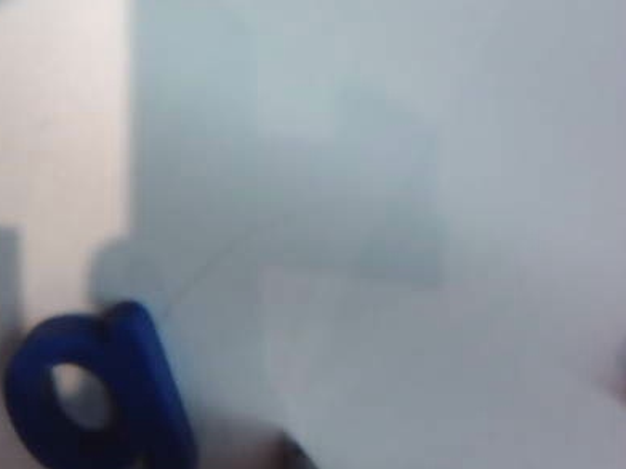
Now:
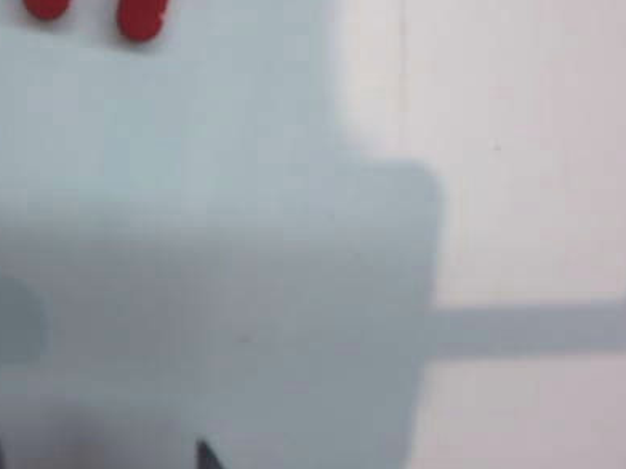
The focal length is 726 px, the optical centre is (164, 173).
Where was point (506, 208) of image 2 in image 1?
out of view
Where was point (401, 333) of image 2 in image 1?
out of view
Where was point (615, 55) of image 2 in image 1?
out of view
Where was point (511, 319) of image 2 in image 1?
out of view
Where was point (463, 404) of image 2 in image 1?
out of view
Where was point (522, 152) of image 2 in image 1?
out of view
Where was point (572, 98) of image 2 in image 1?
out of view
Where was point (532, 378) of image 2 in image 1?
out of view
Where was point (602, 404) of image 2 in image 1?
out of view
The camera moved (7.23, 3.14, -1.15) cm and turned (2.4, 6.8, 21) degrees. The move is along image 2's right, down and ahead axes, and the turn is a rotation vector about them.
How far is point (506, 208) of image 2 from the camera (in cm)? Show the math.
Match in image 1: out of view, so can't triangulate
Depth by eye ≈ 12.6 cm
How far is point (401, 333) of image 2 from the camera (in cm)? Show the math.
Match in image 1: out of view, so can't triangulate
Depth by eye ≈ 13.2 cm
